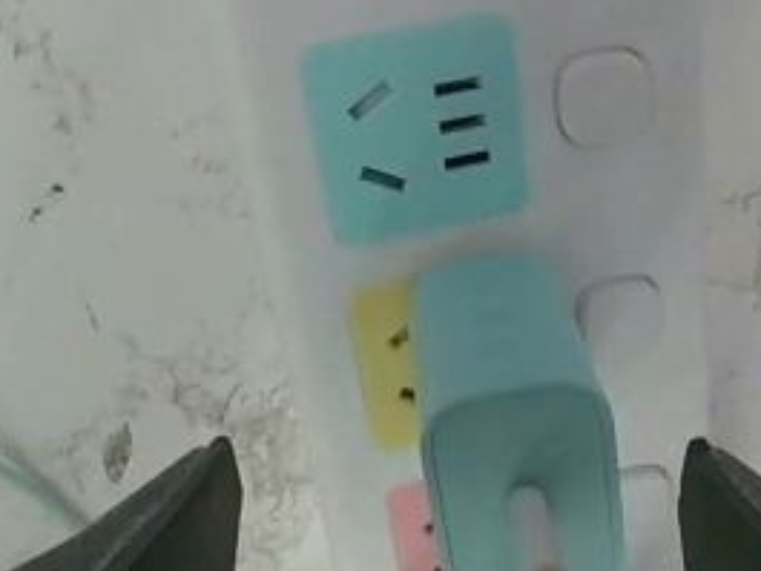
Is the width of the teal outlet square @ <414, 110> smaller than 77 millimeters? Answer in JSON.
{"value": true}
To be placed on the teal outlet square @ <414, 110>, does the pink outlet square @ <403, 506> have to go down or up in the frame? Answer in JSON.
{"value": "up"}
